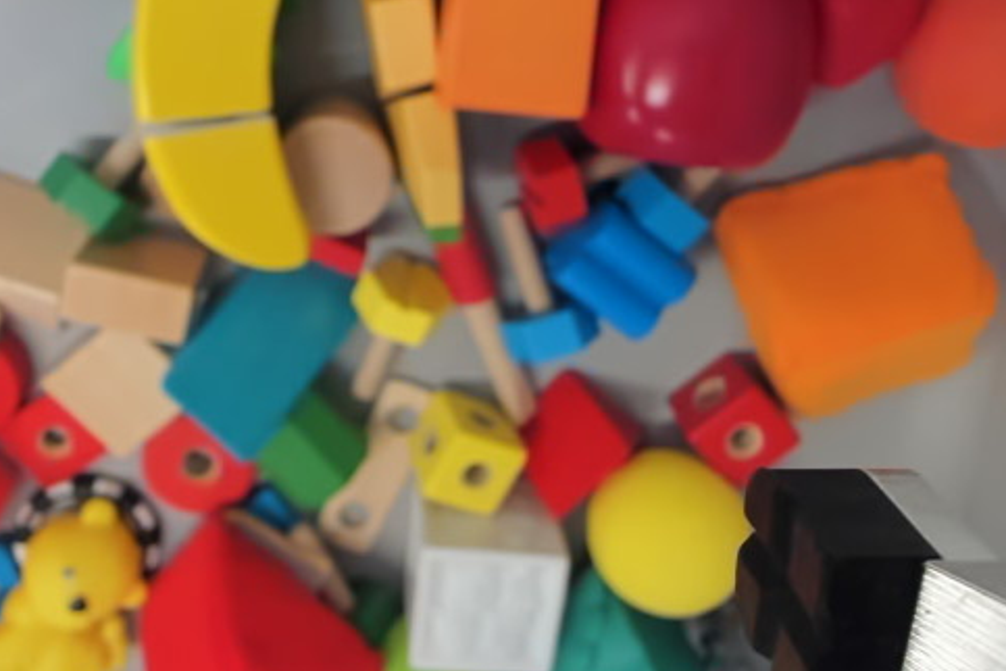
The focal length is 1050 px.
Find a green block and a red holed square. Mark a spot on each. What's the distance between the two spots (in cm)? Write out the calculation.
Green block: pixel (317, 451), depth ≈ 40.3 cm
Red holed square: pixel (727, 411), depth ≈ 40.4 cm
Offset across the image ≈ 15.7 cm
Depth offset = 40.4 - 40.3 = 0.1 cm
Straight-line distance = √(offset across the image² + depth offset²) = √(15.7² + 0.1²) = 15.7 cm
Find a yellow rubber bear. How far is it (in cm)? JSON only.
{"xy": [57, 640], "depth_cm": 43.7}
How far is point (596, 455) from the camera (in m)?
0.404
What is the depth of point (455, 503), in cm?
41.3
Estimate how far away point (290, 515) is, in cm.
44.8
